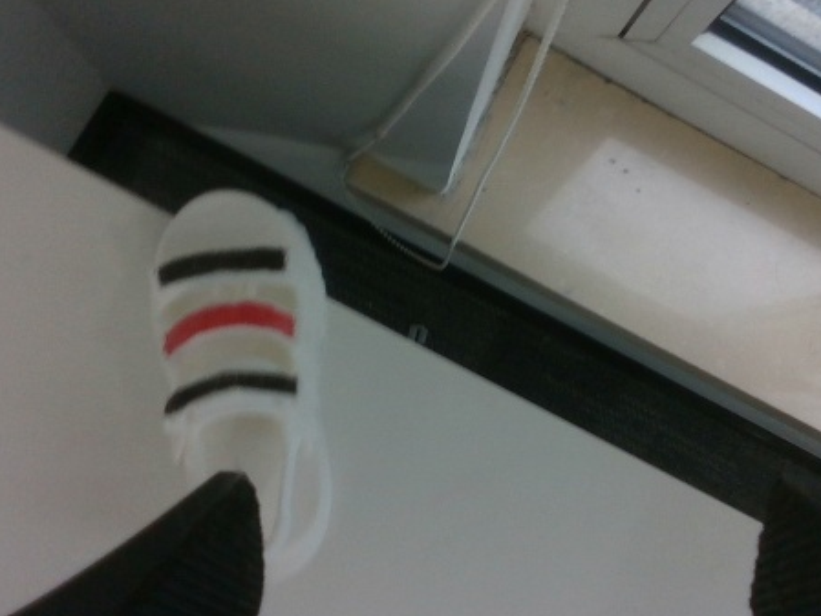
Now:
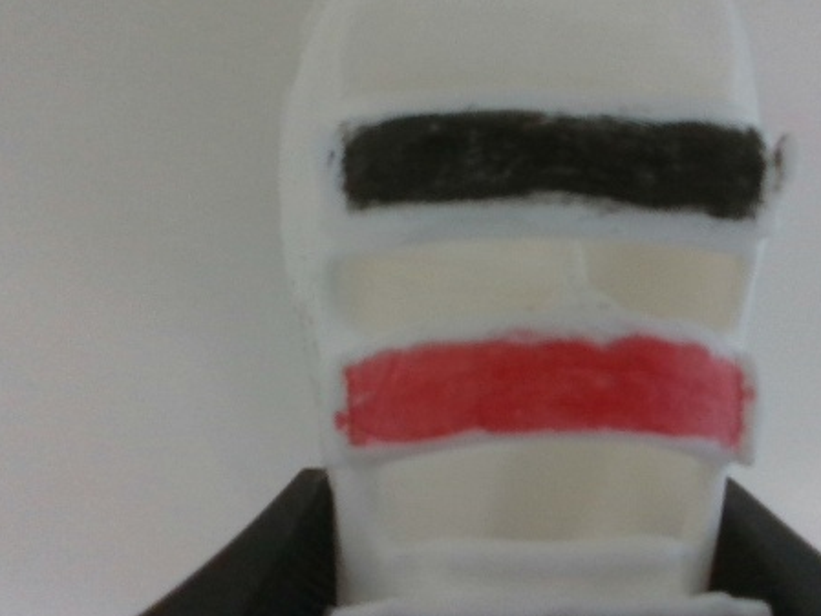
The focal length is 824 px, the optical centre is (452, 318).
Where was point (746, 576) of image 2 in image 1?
on the gripper
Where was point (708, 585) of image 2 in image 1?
on the gripper
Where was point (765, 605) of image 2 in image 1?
on the gripper
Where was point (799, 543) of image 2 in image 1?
on the gripper
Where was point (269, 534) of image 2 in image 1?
on the gripper
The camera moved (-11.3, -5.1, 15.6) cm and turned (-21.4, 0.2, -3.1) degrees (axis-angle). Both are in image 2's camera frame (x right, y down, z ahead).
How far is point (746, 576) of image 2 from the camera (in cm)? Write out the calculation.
Match in image 1: it moves with the camera, so can't triangulate
Estimated depth ≈ 9.3 cm
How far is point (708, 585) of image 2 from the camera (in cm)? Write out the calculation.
Match in image 1: it moves with the camera, so can't triangulate
Estimated depth ≈ 10.5 cm
